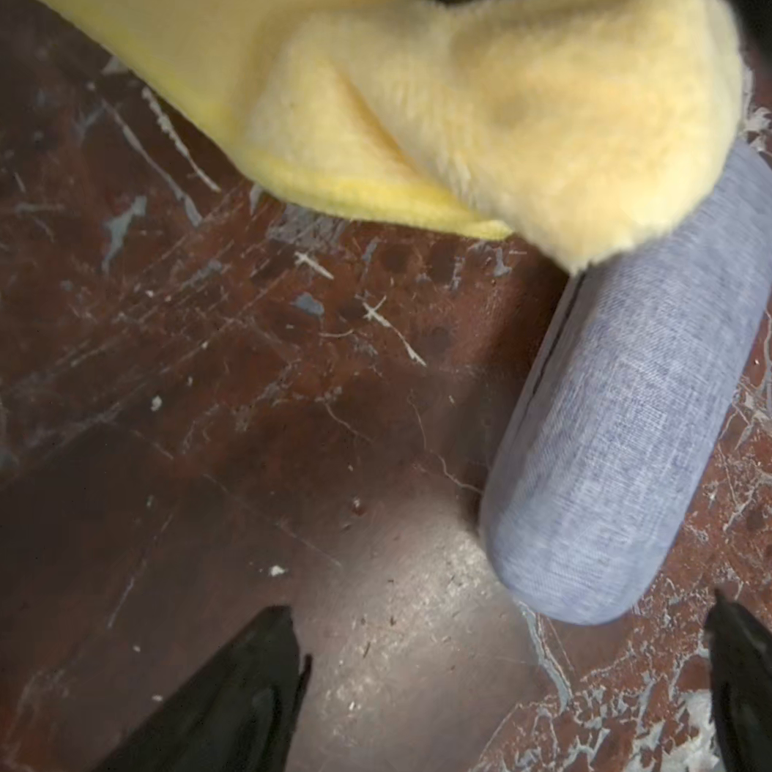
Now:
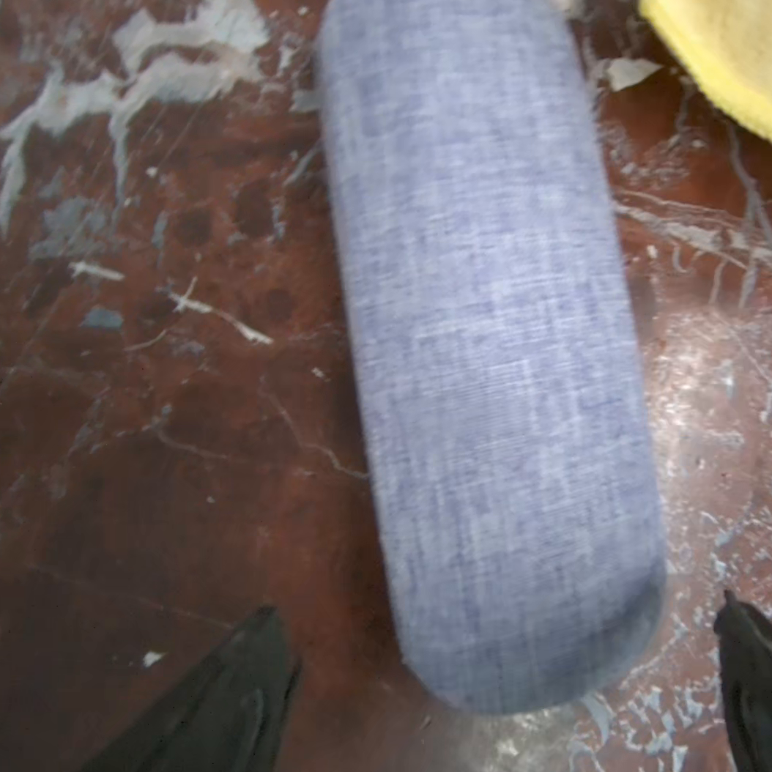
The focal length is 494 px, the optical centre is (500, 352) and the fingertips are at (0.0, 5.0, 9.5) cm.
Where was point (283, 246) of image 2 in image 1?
[455, 296]
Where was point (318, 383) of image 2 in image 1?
[449, 407]
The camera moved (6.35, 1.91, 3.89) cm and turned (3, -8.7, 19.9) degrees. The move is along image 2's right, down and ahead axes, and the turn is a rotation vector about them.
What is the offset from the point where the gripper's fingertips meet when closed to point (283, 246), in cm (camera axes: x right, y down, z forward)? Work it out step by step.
Match in image 1: (455, 296)
Lens distortion: small
With the camera's turn undone = (455, 296) rotated by (-3, 8.7, -19.9) degrees = (517, 327)
Parallax in x = 517 - 283 = 234 px
Pixels from centre = 517 - 500 = 17 px
Depth = (focal length * move right - pixels from centre * move ahead) / parallax = (494 * 6.35 - 17 * 3.89) / 234 = (3136.9 - 66.13) / 234 = 3070.77 / 234 = 13.1 cm
Right of the camera: about -5.8 cm
Down from the camera: about -2.6 cm
Offset = (right, down, depth) - fingertips = (-5.8, -2.6, 13.1) - (0.0, 5.0, 9.5) = (-5.8, -7.6, 3.6) cm
Between the fingers? no
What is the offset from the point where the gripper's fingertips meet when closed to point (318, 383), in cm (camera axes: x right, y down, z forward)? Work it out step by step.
Match in image 1: (449, 407)
Lens distortion: small
With the camera's turn undone = (449, 407) rotated by (-3, 8.7, -19.9) degrees = (549, 434)
Parallax in x = 549 - 318 = 231 px
Pixels from centre = 549 - 500 = 49 px
Depth = (focal length * move right - pixels from centre * move ahead) / parallax = (494 * 6.35 - 49 * 3.89) / 231 = (3136.9 - 190.61) / 231 = 2946.29 / 231 = 12.8 cm
Right of the camera = (x - centre x) * depth / focal length = (318 - 500) * 12.8 / 494 = -4.7 cm
Down from the camera = (y - centre y) * depth / focal length = (383 - 352) * 12.8 / 494 = 0.8 cm
Offset = (right, down, depth) - fingertips = (-4.7, 0.8, 12.8) - (0.0, 5.0, 9.5) = (-4.7, -4.2, 3.3) cm
Between the fingers? no
